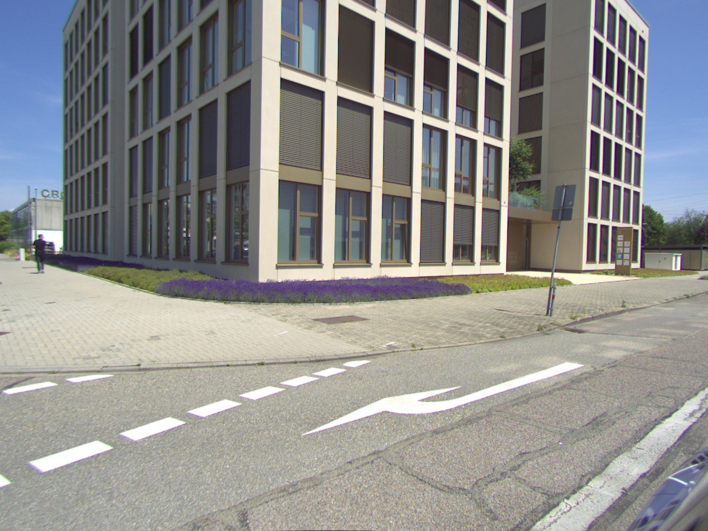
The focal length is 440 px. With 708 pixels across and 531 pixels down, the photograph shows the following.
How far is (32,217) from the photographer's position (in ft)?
190

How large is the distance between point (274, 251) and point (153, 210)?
37.5 ft

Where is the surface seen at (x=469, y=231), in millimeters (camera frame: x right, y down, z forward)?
(6251, -1796, 24243)

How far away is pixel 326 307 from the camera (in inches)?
460

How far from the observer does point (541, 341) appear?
8.85 m

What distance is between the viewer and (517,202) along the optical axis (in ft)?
108

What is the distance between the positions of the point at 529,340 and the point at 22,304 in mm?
11741

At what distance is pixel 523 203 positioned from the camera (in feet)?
111

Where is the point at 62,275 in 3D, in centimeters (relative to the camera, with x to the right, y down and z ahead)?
(-1365, 45, 1984)

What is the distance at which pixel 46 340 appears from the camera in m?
7.13

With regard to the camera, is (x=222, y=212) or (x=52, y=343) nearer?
(x=52, y=343)

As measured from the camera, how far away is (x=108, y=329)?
804 cm

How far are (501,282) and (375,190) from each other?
6.73 m

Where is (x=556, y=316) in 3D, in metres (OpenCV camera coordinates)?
(5.29, 1.28, 11.88)

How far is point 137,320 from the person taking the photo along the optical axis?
29.9ft

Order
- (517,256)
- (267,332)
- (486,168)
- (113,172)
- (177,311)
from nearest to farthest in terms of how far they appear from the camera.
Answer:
(267,332) → (177,311) → (486,168) → (113,172) → (517,256)

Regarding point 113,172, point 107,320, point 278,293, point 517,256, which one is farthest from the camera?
point 517,256

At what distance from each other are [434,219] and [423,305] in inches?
379

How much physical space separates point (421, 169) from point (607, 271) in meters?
21.1

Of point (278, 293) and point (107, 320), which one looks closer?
point (107, 320)

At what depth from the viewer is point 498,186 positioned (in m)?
26.5

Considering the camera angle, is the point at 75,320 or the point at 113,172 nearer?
the point at 75,320

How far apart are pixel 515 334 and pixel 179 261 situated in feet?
53.0
